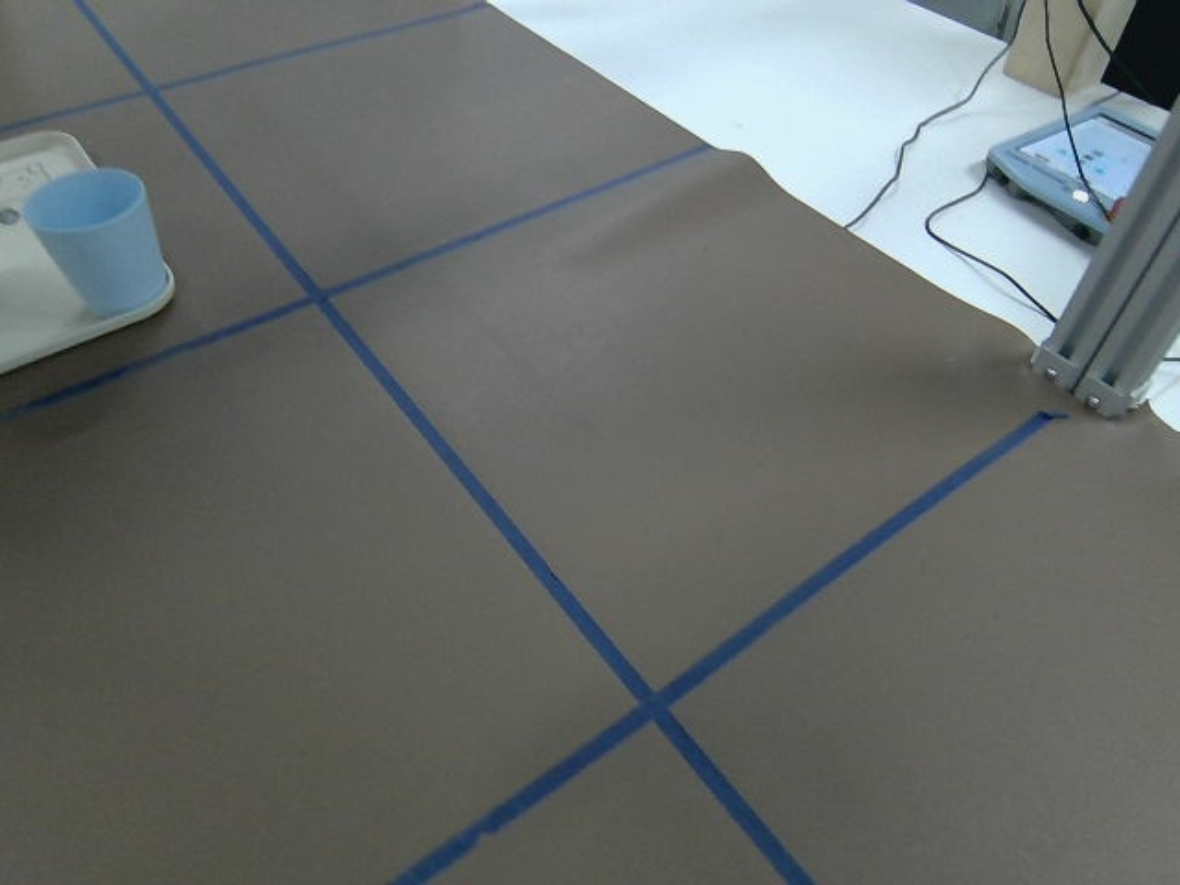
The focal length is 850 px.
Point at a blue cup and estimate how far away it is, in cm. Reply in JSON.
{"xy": [87, 216], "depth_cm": 60.1}
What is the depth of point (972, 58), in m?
1.20
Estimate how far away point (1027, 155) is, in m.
0.96
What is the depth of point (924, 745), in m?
0.42
